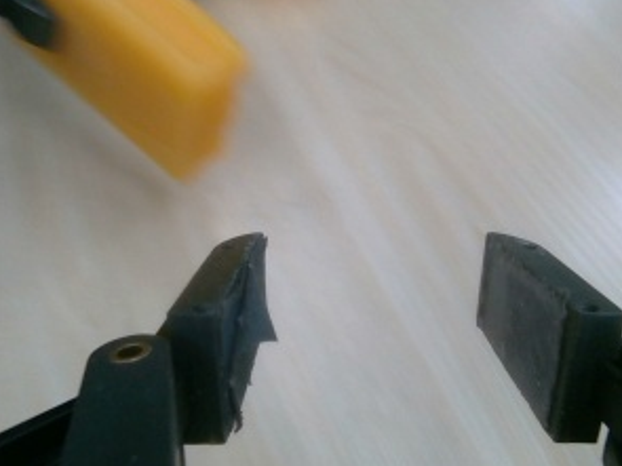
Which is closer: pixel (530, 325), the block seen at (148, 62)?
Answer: Pixel (530, 325), it seems.
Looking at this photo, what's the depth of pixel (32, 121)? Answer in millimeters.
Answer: Maybe 265mm.
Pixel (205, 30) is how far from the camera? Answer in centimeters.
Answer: Looks like 18.1cm.
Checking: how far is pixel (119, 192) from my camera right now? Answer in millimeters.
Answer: Its depth is about 248mm.
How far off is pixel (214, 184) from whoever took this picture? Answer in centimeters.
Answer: Roughly 25.6cm.
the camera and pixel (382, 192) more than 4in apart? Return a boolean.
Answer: true
